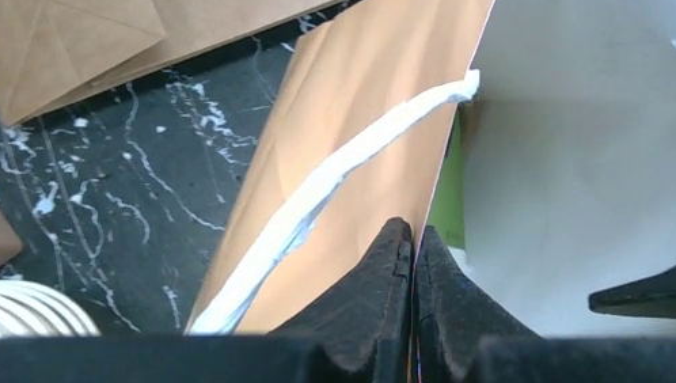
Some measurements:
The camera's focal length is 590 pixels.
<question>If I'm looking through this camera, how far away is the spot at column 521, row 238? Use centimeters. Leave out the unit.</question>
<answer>30.1</answer>
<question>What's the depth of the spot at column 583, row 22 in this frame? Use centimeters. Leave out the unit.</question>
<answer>22.4</answer>
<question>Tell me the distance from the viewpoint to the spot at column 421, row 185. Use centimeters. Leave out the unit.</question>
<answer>13.8</answer>
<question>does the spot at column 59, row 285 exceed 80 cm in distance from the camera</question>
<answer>No</answer>
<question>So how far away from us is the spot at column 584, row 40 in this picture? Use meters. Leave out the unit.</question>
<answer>0.232</answer>
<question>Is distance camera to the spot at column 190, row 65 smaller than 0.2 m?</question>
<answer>No</answer>
